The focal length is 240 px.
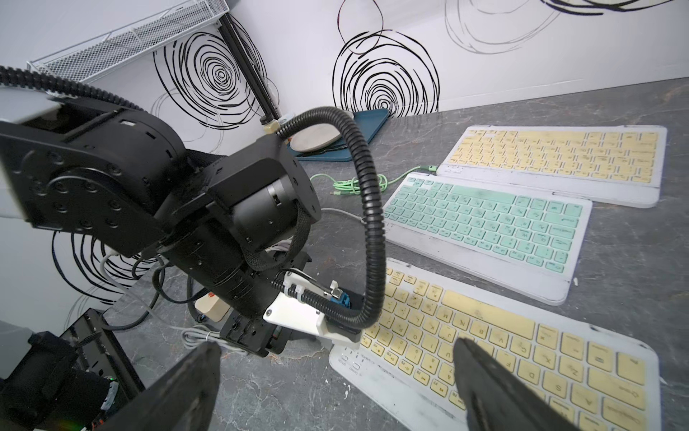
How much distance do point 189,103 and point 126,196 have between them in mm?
705

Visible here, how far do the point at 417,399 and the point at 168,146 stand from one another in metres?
0.286

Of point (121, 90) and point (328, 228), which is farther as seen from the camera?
point (121, 90)

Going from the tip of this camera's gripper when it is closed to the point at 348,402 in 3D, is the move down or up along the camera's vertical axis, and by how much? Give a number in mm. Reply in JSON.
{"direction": "down", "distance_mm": 129}

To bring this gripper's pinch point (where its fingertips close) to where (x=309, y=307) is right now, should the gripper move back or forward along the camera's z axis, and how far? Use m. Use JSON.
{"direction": "forward", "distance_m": 0.122}

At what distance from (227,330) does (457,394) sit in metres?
0.223

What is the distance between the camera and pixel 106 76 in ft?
1.825

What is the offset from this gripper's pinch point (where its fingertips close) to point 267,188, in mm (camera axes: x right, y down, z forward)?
(-49, -67, 70)

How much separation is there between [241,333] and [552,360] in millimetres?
279

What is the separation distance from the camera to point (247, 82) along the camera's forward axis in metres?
0.827

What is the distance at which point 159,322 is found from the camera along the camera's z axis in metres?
0.438

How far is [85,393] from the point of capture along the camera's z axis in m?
0.316

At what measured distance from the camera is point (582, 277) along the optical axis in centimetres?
24.3

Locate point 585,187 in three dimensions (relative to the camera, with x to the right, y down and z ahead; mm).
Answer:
(310, -32, 300)

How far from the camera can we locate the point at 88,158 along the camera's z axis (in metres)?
0.125

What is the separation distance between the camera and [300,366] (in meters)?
0.291

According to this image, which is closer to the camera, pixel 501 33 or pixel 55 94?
pixel 55 94

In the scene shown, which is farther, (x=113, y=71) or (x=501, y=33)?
(x=113, y=71)

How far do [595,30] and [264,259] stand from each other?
0.625 metres

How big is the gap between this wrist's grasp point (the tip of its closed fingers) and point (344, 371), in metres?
0.202

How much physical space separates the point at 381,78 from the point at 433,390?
64.8cm

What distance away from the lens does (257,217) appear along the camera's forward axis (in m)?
0.170

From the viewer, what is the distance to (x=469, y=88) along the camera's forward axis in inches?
21.70

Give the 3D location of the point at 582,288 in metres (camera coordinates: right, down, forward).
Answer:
(0.241, 0.068, 0.236)

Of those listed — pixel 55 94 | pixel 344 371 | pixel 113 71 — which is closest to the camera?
pixel 55 94

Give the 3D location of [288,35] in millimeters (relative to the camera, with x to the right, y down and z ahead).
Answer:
(-143, -487, 700)

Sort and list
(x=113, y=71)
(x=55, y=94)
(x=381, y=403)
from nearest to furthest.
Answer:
(x=55, y=94) → (x=381, y=403) → (x=113, y=71)
